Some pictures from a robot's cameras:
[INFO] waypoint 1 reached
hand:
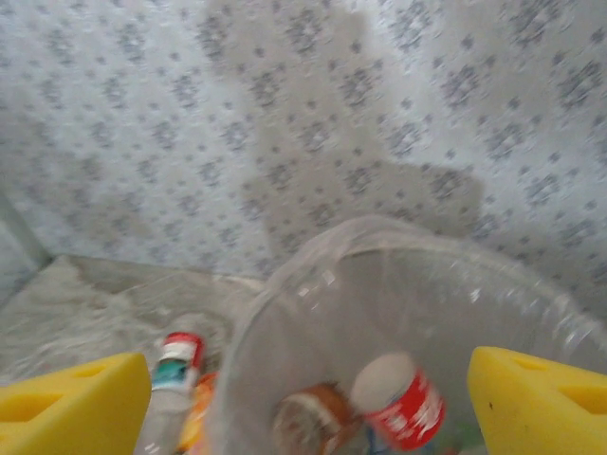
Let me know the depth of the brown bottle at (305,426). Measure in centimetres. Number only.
31.2
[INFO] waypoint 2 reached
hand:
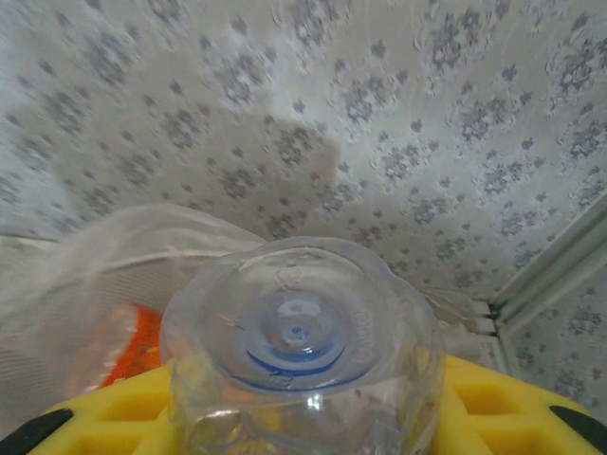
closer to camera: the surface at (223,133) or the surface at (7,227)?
surface at (223,133)
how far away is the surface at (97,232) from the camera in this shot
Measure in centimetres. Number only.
21.2
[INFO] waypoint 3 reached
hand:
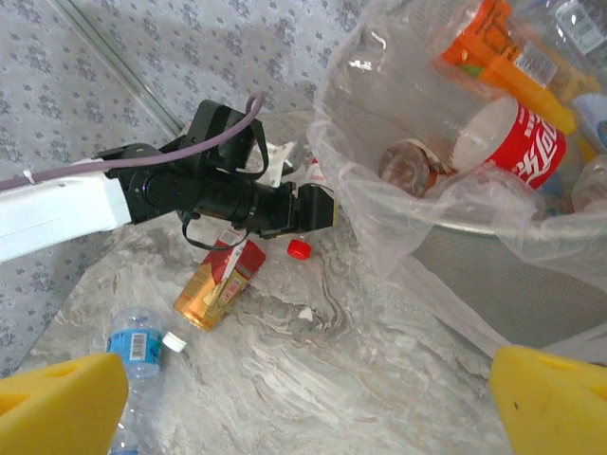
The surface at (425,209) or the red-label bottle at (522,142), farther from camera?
red-label bottle at (522,142)
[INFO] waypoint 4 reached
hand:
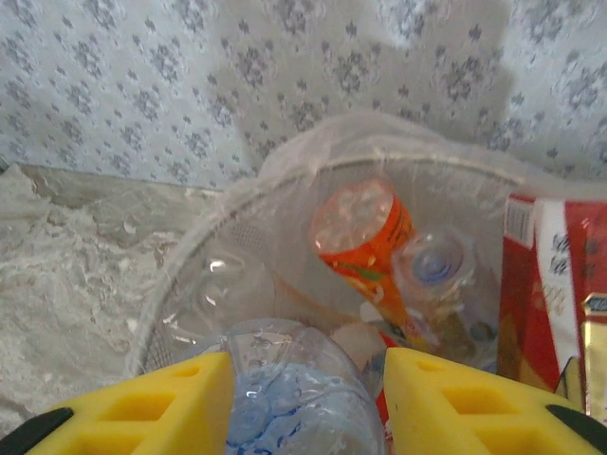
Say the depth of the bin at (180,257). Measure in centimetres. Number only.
20.9
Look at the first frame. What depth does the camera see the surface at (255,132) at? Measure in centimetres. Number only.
51.2
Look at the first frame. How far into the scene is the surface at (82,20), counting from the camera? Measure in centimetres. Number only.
47.1
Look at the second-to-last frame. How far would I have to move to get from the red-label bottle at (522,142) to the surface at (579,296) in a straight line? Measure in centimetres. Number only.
12.9
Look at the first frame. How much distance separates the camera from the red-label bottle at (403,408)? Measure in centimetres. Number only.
28.4
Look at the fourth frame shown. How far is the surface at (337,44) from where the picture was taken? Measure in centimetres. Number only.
38.3
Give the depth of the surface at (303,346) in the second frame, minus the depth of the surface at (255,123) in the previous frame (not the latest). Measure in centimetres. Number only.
-33.3
